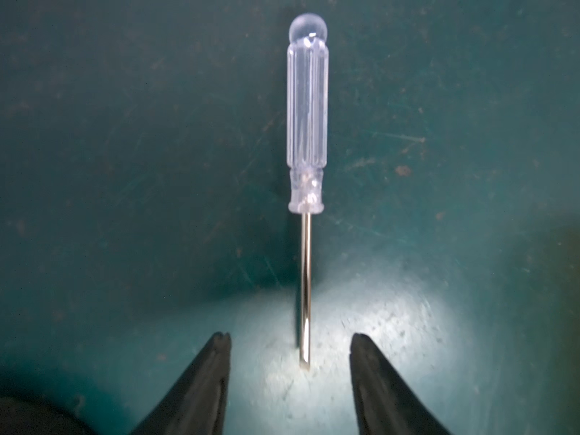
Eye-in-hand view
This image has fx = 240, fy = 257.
What is the lateral distance, with direction, from the gripper tips to the screwdriver? Reply in plain English. 7 mm to the right or so.
In camera terms, does the TCP go up or down to point at the screwdriver? Reply in plain English. That's a move up.
Robot self-check: advance 9.1 mm in gripper direction; still short of the bare metal shaft? True or false? True.
Along the approach axis only, how far from the fingertips to the screwdriver? Reply in plain English. Looks like 56 mm.
